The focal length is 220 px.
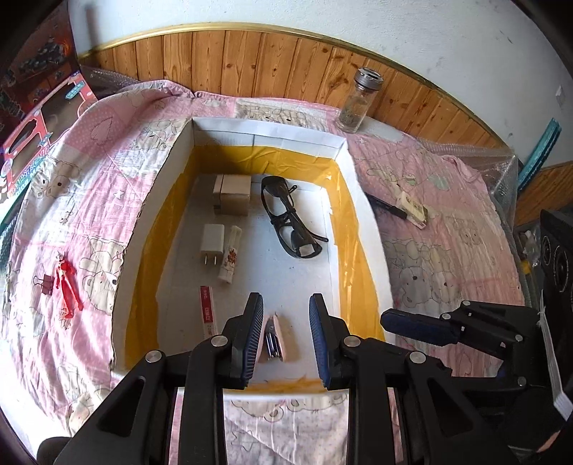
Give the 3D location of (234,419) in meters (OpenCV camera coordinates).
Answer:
(-0.060, 0.206, 0.190)

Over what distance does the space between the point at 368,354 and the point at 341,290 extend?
0.687 feet

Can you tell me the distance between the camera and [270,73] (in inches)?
18.21

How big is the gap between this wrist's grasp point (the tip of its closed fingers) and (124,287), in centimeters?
13.1

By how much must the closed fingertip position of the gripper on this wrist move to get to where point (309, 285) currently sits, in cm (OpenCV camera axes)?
(3.2, 2.4, 16.5)

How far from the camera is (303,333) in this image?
26.1 cm

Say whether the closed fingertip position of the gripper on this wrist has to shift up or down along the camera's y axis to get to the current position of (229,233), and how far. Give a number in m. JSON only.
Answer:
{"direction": "up", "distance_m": 0.047}

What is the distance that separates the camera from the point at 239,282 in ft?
0.910

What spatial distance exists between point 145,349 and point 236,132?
28.8 centimetres

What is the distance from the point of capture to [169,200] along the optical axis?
228 millimetres

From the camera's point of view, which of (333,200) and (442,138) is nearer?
(333,200)

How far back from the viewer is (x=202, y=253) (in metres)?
0.270

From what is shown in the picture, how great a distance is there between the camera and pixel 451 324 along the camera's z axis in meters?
0.110

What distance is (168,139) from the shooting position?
1.270 ft

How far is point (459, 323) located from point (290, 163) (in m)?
0.303

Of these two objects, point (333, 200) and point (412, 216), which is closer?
point (333, 200)

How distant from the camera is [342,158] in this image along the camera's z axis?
0.958 feet

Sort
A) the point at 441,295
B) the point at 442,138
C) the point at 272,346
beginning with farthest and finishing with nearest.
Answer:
1. the point at 442,138
2. the point at 441,295
3. the point at 272,346

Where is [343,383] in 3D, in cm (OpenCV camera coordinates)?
(2.1, 5.1, 6.6)

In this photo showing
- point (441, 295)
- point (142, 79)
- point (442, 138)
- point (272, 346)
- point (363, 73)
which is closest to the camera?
point (272, 346)

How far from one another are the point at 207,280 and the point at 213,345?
20.9 centimetres

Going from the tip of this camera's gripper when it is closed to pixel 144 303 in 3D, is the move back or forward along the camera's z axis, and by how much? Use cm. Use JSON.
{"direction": "forward", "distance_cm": 4.2}

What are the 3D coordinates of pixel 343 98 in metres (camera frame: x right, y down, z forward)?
(0.166, -0.417, 0.521)

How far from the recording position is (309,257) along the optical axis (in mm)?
294

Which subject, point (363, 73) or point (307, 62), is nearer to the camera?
point (363, 73)

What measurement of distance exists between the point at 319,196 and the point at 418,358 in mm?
329
